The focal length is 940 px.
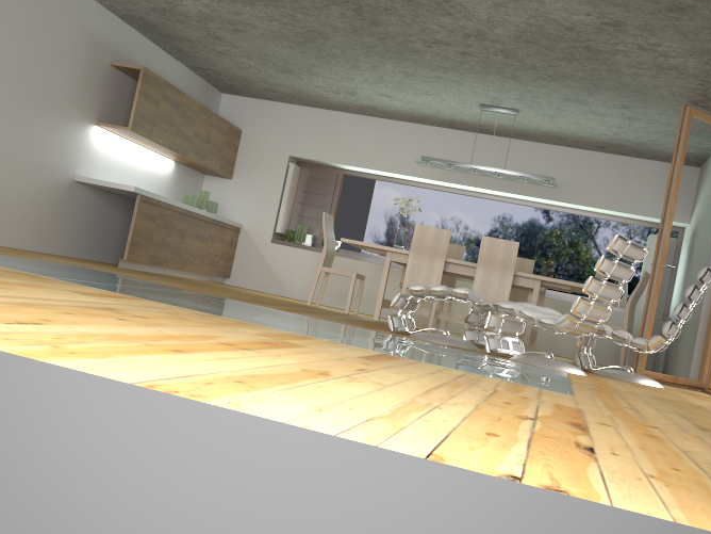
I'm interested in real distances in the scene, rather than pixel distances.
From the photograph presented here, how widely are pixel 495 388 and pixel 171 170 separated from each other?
8378mm

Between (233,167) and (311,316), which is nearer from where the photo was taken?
(311,316)

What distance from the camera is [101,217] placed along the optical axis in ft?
32.1

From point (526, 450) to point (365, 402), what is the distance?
395mm

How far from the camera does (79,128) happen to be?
8.97m

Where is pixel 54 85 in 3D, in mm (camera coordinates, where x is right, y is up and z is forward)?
(-2739, 1648, 8405)

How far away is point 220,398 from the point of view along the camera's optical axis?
1.71 metres

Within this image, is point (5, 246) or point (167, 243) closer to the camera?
point (5, 246)

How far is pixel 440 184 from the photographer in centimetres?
1199

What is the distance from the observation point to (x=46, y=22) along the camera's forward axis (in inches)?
318

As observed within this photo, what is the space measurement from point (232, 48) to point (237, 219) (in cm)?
300

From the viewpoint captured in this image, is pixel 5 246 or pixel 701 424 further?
pixel 5 246

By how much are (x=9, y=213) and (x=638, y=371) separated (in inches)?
222

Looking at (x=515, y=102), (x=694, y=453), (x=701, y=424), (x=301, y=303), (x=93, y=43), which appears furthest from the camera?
(x=301, y=303)

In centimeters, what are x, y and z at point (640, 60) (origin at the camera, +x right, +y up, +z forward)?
(220, 160, 742)

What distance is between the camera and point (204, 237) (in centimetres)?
1099

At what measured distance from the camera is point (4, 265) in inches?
188

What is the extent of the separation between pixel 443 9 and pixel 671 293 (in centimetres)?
331

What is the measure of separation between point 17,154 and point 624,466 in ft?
23.4

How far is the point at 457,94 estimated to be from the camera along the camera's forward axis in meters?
9.76

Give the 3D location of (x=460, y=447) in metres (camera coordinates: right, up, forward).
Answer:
(0.19, -0.33, 1.75)

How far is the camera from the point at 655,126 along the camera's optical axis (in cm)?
949

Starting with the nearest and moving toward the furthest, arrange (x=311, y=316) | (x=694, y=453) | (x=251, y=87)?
(x=694, y=453) < (x=311, y=316) < (x=251, y=87)
